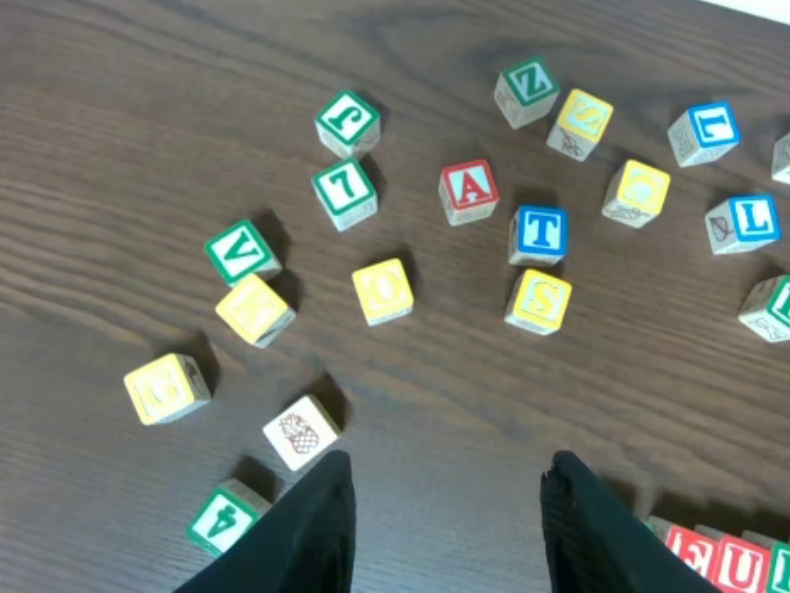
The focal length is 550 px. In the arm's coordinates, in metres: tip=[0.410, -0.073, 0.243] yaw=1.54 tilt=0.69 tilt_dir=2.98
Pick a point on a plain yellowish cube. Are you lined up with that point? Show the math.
Plain yellowish cube: pixel (257, 313)
Spot straight below the gripper: (398, 435)
Offset right in the image ≈ -0.082 m
Offset up in the image ≈ 0.069 m
Image right, in the arm's axes = (cos(yaw), sin(yaw)) = (cos(1.54), sin(1.54)) = (0.031, 1.000)
Image up, in the arm's axes = (-sin(yaw), cos(yaw)) = (-1.000, 0.031)
Move = offset right × image right + offset up × image up = -0.082 × (0.031, 1.000) + 0.069 × (-1.000, 0.031) = (-0.072, -0.080) m
New position = tip + move = (0.410, -0.073) + (-0.072, -0.080) = (0.338, -0.153) m
Distance to move = √((-0.072)² + (-0.080)²) = 0.108 m
Lined up (within 0.02 m)? 0.108 ≥ 0.02, so no
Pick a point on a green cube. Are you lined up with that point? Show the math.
Green cube: pixel (238, 250)
Spot straight below the gripper: (398, 435)
Offset right in the image ≈ -0.095 m
Offset up in the image ≈ 0.105 m
Image right, in the arm's axes = (cos(yaw), sin(yaw)) = (cos(1.54), sin(1.54)) = (0.031, 1.000)
Image up, in the arm's axes = (-sin(yaw), cos(yaw)) = (-1.000, 0.031)
Move = offset right × image right + offset up × image up = -0.095 × (0.031, 1.000) + 0.105 × (-1.000, 0.031) = (-0.108, -0.092) m
New position = tip + move = (0.410, -0.073) + (-0.108, -0.092) = (0.302, -0.165) m
Distance to move = √((-0.108)² + (-0.092)²) = 0.142 m
Lined up (within 0.02 m)? 0.142 ≥ 0.02, so no
